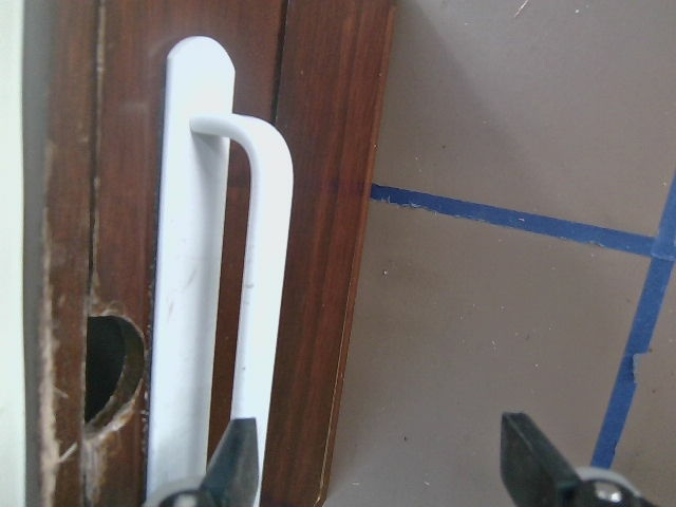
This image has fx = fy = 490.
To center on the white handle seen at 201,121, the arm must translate left.
